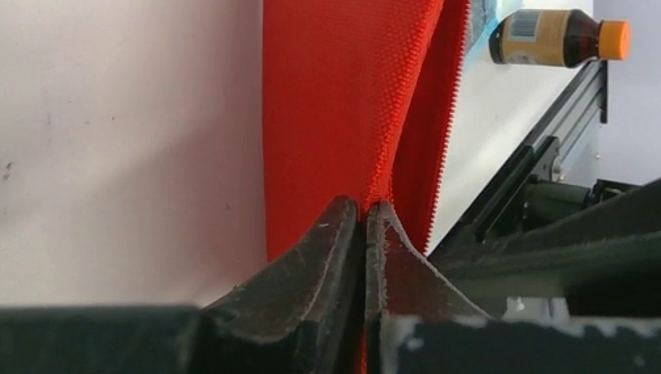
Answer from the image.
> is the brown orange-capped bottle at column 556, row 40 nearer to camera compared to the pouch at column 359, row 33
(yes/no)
no
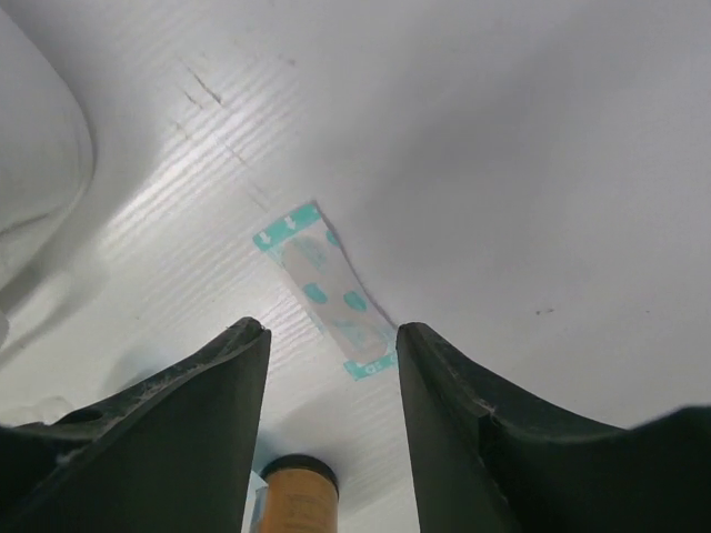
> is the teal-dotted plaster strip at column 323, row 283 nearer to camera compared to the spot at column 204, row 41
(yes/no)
no
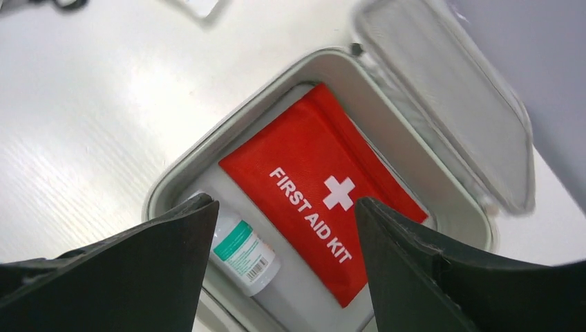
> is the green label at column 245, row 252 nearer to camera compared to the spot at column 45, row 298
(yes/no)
no
